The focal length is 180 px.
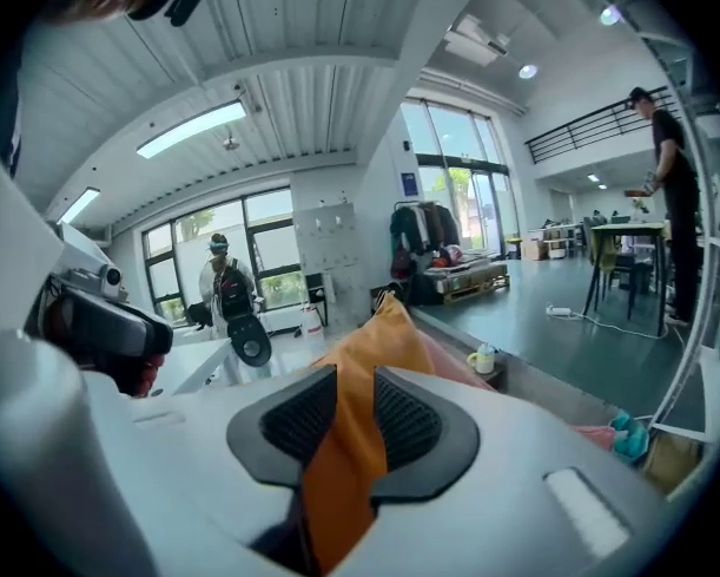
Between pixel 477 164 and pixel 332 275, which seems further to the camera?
pixel 477 164

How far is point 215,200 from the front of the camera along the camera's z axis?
96.42 inches

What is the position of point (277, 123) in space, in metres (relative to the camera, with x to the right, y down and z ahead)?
(-1.024, -2.050, 1.583)

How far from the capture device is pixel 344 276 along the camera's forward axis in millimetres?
2569

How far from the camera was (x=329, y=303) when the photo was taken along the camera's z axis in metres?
2.574

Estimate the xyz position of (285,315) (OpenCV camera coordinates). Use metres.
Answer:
(-1.305, 0.486, 2.990)

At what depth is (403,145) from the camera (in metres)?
2.849

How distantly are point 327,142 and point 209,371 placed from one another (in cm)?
311.5

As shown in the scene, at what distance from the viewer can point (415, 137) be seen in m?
3.111

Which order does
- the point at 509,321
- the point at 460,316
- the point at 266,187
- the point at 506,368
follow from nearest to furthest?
the point at 506,368 < the point at 509,321 < the point at 460,316 < the point at 266,187

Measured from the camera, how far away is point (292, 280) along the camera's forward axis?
3.189 m

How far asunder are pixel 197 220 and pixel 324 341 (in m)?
3.356

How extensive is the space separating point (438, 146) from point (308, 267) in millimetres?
4007

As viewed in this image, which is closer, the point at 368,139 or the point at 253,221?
the point at 368,139

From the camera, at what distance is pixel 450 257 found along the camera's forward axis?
220.5cm

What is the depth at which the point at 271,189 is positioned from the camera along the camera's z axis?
280.4cm

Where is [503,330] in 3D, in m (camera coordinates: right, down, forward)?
(1.174, 0.358, 1.225)

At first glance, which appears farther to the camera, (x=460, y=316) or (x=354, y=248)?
(x=354, y=248)

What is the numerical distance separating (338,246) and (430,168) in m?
2.889

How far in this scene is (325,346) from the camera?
2353mm

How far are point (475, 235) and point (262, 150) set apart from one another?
460.9cm

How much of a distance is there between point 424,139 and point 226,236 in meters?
4.668

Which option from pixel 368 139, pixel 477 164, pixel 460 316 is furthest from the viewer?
pixel 477 164
